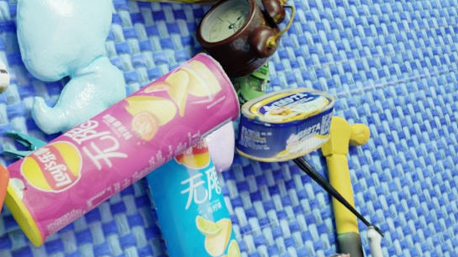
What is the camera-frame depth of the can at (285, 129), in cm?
85.6
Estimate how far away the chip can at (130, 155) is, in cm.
65.7
